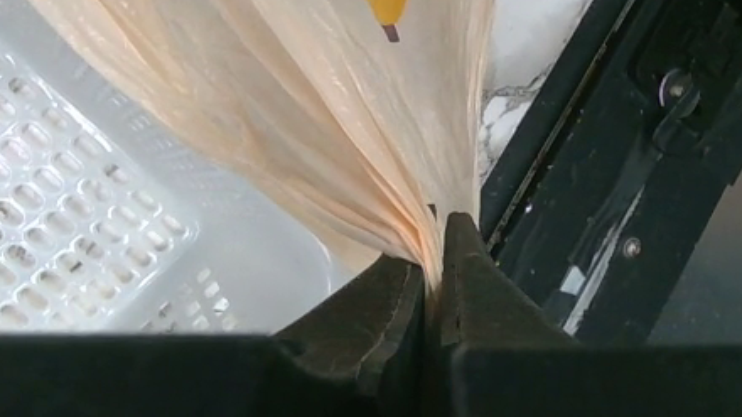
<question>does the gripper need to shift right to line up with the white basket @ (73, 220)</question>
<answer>no</answer>
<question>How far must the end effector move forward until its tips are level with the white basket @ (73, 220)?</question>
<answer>I'd say 2.7in.</answer>
